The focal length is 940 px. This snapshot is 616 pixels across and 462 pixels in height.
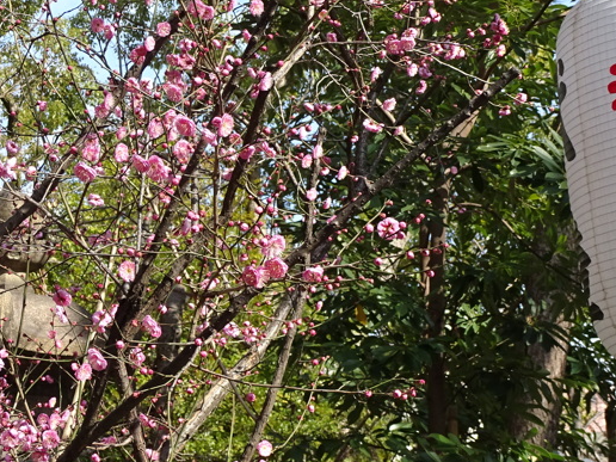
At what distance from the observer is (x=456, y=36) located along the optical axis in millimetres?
4697

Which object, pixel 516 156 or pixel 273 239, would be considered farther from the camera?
pixel 516 156

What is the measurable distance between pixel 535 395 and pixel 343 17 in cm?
212

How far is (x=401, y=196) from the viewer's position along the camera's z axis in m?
5.31

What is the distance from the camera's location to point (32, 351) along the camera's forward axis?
12.4 feet

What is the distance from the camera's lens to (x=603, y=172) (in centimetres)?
284

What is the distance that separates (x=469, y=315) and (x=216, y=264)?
3265mm

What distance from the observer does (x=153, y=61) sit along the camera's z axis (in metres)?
2.93

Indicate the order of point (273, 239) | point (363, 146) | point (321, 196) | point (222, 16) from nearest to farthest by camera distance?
point (273, 239) → point (222, 16) → point (363, 146) → point (321, 196)

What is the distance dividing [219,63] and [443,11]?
237 centimetres

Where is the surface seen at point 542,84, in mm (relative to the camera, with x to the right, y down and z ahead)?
(1264, -799, 5228)

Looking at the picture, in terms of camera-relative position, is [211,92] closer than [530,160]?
Yes

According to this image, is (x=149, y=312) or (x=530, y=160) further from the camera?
(x=530, y=160)

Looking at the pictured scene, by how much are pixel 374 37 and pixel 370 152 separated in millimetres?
1419

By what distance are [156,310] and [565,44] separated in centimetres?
154

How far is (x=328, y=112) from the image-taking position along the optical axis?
14.4 feet

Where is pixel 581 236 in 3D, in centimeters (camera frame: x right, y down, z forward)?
(84, 2, 300)

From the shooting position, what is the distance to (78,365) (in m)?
2.82

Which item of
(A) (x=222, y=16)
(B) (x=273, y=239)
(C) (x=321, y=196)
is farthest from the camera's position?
(C) (x=321, y=196)

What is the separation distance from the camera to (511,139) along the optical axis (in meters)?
5.12

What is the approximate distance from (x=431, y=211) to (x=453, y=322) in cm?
83

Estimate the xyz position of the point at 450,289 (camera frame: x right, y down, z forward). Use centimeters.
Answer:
(82, 34, 563)

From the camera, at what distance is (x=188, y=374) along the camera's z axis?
401 cm
